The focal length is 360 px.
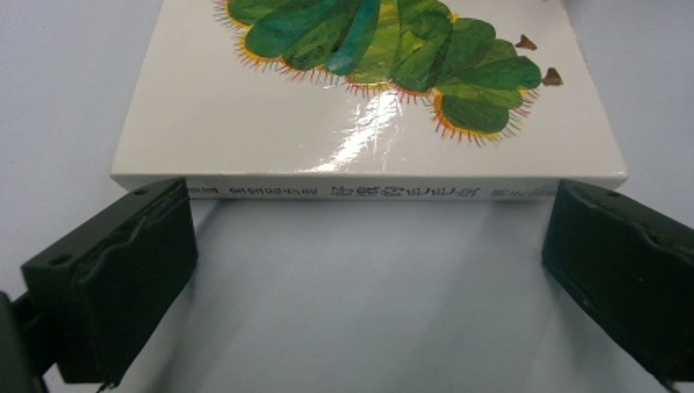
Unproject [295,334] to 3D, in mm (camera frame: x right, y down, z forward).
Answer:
(-13, 34, 88)

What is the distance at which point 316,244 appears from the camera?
3.81 inches

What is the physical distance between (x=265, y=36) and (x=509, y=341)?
10.7 cm

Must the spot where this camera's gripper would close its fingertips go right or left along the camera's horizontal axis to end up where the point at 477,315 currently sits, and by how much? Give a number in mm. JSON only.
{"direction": "right", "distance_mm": 23}

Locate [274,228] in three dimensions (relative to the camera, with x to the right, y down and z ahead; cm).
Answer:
(-2.0, 0.9, 9.8)

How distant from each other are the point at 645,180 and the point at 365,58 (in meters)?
0.091

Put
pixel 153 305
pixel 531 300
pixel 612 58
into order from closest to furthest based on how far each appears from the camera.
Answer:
pixel 153 305 → pixel 531 300 → pixel 612 58

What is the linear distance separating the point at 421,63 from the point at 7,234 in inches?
4.91

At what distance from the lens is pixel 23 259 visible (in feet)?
0.311

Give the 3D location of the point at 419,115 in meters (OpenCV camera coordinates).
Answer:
(0.019, -0.021, 0.094)

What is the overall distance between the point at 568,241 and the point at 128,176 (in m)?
0.099

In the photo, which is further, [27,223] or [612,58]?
[612,58]

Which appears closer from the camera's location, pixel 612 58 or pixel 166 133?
pixel 166 133

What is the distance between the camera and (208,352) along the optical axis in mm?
86

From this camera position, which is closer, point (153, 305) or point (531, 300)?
point (153, 305)

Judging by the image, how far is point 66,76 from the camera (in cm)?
11.8

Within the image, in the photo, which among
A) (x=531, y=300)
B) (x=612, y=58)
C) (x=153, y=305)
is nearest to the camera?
(x=153, y=305)

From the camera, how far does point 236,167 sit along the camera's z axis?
3.30 inches

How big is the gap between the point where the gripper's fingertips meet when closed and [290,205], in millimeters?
28

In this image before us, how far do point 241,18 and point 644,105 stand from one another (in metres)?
0.132

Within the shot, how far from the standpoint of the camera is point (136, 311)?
6.2cm

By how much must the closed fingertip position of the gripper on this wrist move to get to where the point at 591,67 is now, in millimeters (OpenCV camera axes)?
(75, -47, 11)

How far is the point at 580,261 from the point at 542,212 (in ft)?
0.100

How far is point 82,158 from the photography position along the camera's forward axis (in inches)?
4.20

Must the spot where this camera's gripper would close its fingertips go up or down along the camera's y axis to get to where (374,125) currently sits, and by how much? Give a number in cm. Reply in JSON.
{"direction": "up", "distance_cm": 2.0}

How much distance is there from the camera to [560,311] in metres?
0.091

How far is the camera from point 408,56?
10.2 cm
